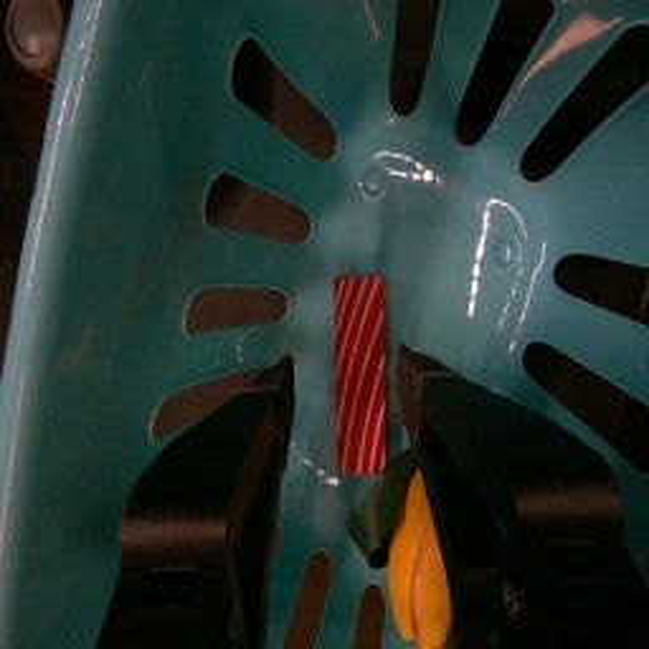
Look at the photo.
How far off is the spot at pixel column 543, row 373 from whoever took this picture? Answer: 16.8cm
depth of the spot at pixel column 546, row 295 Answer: 16.6cm
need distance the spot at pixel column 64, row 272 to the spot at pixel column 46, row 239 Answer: 0.7cm
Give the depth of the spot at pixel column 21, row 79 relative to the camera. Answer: 19.2cm
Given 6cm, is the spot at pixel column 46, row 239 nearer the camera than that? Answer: no
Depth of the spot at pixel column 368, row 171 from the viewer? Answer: 18.2cm
